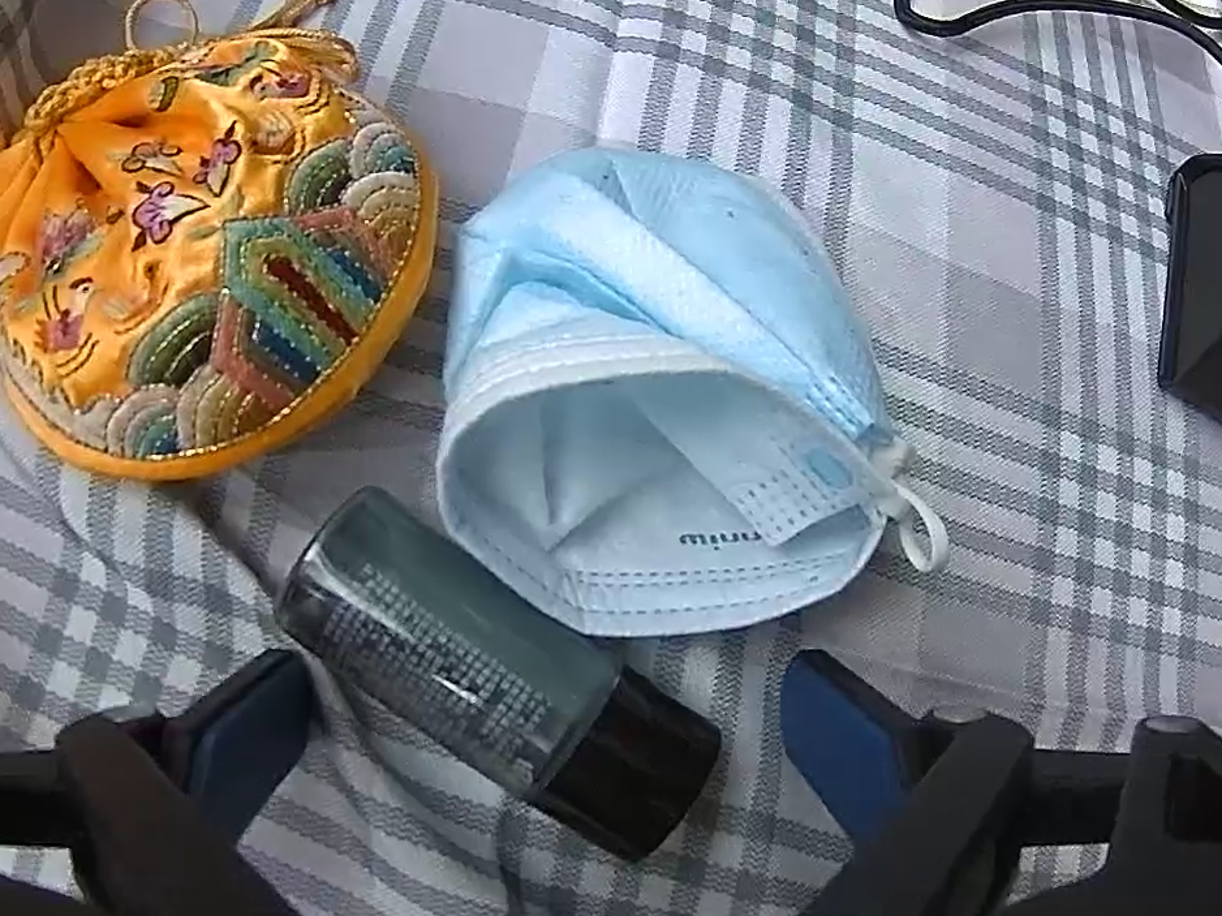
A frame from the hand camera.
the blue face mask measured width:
6.6 centimeters
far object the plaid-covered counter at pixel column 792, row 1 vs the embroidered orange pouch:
The plaid-covered counter
